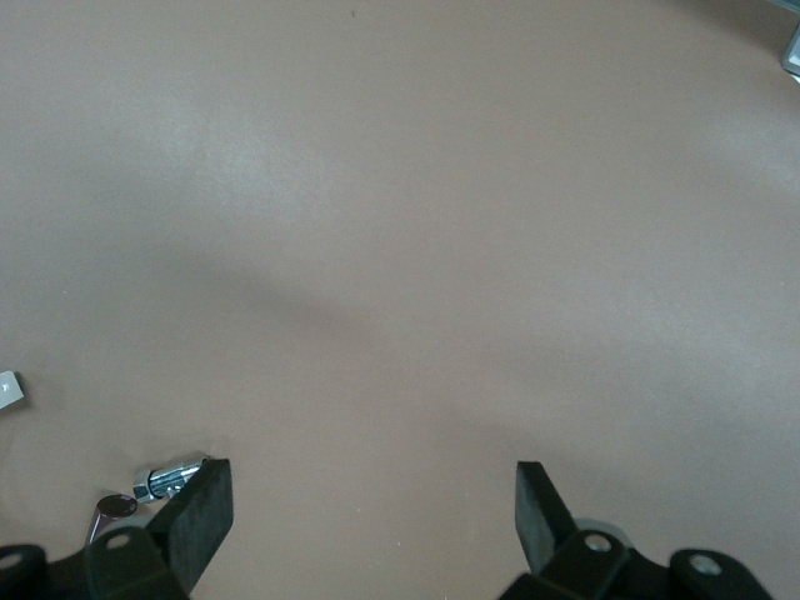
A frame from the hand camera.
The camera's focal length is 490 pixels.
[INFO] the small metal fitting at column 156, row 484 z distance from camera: 0.382 metres
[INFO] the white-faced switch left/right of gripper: Left
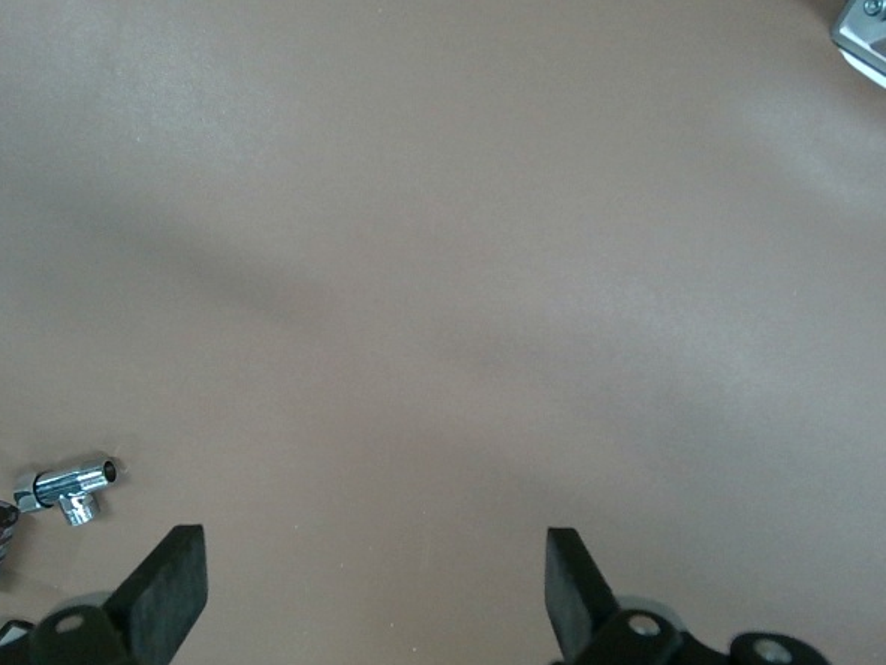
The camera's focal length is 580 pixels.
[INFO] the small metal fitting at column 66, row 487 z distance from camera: 0.370 metres
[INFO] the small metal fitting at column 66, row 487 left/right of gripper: Left
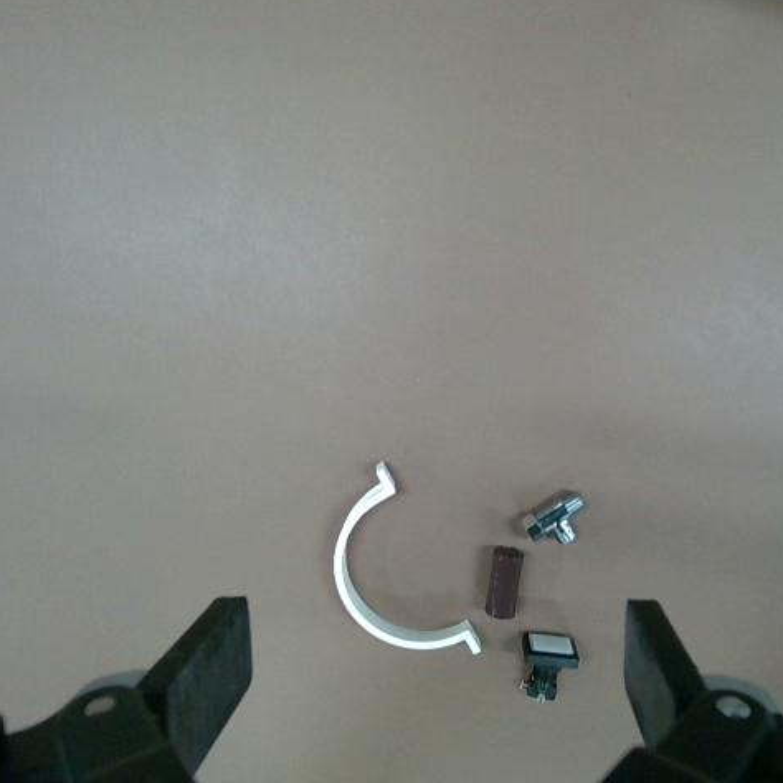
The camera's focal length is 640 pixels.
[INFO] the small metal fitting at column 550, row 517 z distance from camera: 0.591 metres
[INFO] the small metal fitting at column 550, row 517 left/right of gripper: Right
